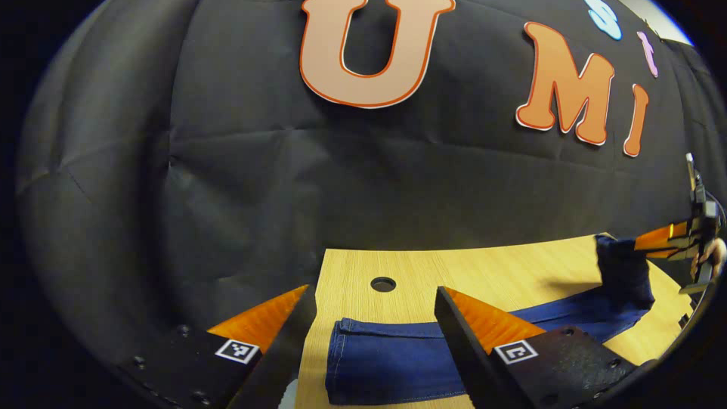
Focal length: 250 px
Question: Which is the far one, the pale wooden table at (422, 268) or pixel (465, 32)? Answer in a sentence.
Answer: Between the pale wooden table at (422, 268) and pixel (465, 32), the more distant from the lens is the pale wooden table at (422, 268).

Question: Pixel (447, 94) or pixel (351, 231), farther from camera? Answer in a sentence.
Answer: Looking at pixel (447, 94) and pixel (351, 231), the one further back is pixel (351, 231).

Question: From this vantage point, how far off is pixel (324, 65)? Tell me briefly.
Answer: The camera sees pixel (324, 65) at a depth of 42.8 centimeters.

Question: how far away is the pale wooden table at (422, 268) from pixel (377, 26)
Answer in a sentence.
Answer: The distance of pixel (377, 26) from the pale wooden table at (422, 268) is about 67.5 centimeters.

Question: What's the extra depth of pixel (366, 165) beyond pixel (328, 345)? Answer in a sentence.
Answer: Measured from the camera, pixel (366, 165) sits behind pixel (328, 345) by 19.5 centimeters.

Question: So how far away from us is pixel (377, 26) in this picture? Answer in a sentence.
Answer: From the viewpoint of this photo, pixel (377, 26) is 37.8 centimeters away.

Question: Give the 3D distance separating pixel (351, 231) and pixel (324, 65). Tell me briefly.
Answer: Going straight from pixel (351, 231) to pixel (324, 65) covers 47.7 centimeters.

